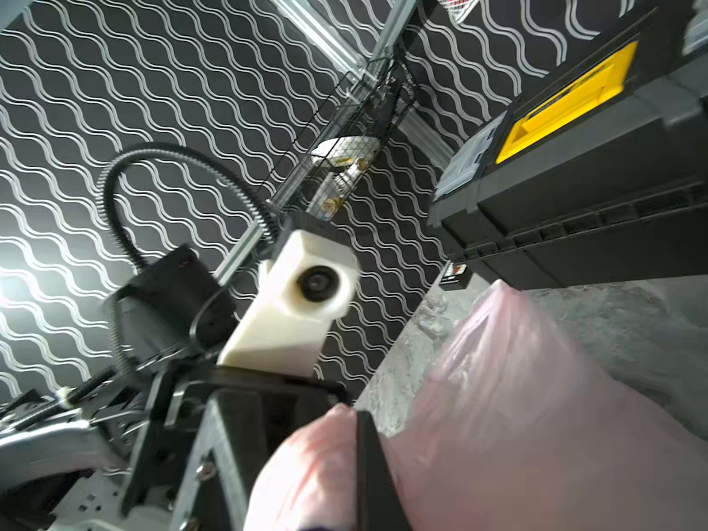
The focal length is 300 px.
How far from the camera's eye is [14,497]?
0.987ft

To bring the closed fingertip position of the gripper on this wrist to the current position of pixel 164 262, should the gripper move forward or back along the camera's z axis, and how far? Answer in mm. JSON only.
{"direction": "forward", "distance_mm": 106}

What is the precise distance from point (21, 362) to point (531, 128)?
2.923 ft

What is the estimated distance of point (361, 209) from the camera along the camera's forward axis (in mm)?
712

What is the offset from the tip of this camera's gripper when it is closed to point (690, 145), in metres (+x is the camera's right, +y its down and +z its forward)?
(0.220, -0.123, 0.095)

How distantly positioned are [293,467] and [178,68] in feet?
2.458

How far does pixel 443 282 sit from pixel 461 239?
220 mm

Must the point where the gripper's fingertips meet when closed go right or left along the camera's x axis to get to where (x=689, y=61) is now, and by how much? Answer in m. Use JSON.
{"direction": "right", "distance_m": 0.206}

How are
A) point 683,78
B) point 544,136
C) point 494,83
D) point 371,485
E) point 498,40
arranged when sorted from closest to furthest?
1. point 371,485
2. point 683,78
3. point 544,136
4. point 498,40
5. point 494,83

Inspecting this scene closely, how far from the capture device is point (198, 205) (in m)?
0.616

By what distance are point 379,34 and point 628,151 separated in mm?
526

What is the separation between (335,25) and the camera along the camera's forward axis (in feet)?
2.084

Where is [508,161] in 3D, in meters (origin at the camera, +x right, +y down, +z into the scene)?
(0.162, -0.102, 0.307)

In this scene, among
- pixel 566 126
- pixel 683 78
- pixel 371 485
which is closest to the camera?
pixel 371 485

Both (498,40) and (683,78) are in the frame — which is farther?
(498,40)

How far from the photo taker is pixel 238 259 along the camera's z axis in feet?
2.023

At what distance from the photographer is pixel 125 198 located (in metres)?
0.581

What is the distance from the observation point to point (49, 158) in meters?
0.545

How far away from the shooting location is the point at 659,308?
11.08 inches

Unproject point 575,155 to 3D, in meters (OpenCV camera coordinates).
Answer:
(0.185, -0.086, 0.244)

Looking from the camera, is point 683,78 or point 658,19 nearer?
point 683,78

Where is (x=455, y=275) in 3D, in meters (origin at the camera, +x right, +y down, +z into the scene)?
(0.203, 0.018, 0.589)

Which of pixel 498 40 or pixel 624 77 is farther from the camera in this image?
pixel 498 40

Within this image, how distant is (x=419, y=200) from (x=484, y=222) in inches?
16.17

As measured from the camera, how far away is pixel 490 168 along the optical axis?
0.334 m

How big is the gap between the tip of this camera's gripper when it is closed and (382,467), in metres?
0.026

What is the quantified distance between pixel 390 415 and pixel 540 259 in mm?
350
